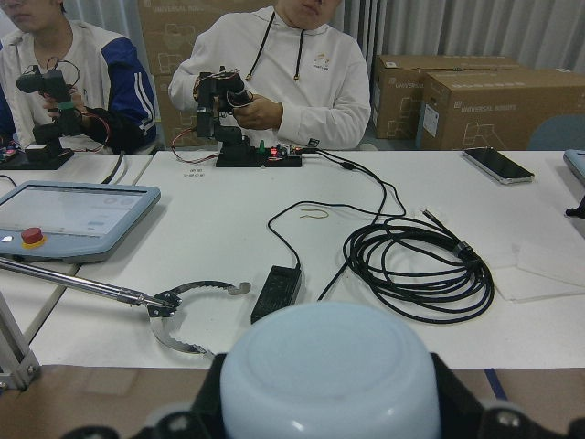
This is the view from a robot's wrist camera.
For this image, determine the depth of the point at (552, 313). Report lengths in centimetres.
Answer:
59.0 centimeters
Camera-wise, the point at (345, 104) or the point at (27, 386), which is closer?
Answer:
the point at (27, 386)
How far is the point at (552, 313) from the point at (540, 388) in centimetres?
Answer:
22.2 centimeters
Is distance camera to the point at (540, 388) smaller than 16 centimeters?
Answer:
no
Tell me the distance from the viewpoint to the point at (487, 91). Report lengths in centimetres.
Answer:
231.1 centimeters
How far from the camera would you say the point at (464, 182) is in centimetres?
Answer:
90.6 centimeters
